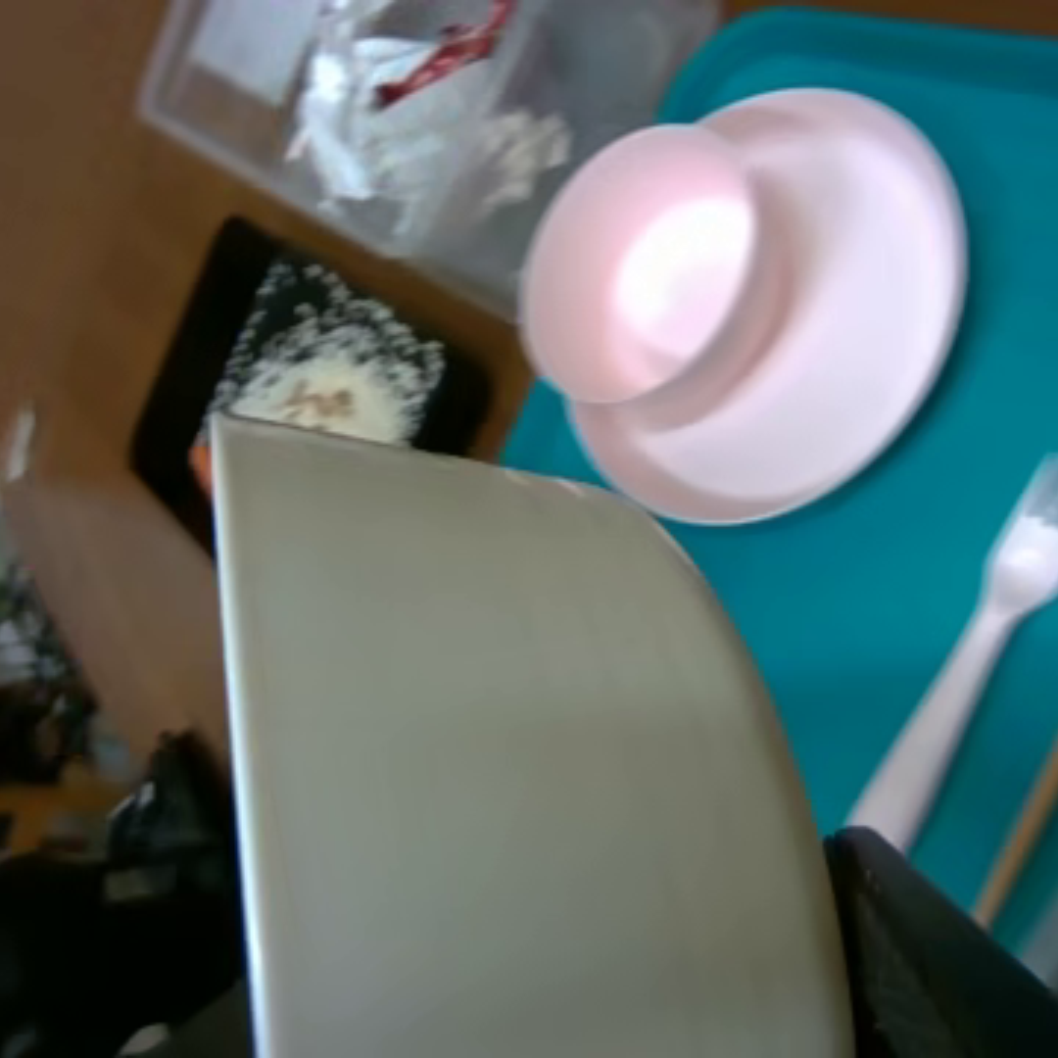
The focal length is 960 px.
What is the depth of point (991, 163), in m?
0.359
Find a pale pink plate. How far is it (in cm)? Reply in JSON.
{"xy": [721, 468], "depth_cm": 40.3}
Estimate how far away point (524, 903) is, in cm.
6.4
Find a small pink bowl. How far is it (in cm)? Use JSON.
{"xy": [650, 274], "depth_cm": 43.9}
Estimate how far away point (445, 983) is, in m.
0.059
